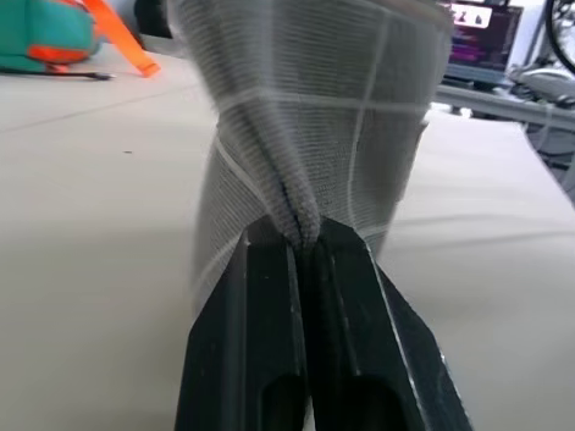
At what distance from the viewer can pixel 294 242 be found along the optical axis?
0.260ft

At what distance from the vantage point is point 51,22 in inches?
20.10

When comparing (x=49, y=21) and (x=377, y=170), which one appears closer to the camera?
(x=377, y=170)

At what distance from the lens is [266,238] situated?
7.6cm

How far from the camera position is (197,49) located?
0.273 ft

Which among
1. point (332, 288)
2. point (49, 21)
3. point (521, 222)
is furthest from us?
point (49, 21)

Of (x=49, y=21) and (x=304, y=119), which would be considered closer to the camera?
(x=304, y=119)

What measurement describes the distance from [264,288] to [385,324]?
0.017 metres

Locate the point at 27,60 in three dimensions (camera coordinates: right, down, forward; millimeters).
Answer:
(-287, -172, 508)

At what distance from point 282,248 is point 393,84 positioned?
7.2cm

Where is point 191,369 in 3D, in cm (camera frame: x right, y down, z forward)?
(-1.3, 2.0, 6.2)

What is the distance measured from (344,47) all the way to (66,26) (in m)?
0.520

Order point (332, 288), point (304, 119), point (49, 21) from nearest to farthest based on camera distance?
point (332, 288)
point (304, 119)
point (49, 21)

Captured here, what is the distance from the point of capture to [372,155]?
0.427 ft

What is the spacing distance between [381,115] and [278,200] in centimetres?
5.8

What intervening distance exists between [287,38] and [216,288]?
2.07 inches

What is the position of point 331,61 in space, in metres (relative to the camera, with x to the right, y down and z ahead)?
(0.010, -0.034, 0.108)

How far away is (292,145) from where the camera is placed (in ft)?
0.303

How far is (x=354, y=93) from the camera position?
0.117 m

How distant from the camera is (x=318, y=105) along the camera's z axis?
107 mm

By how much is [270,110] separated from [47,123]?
1.138ft

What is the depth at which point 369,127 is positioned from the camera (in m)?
0.126
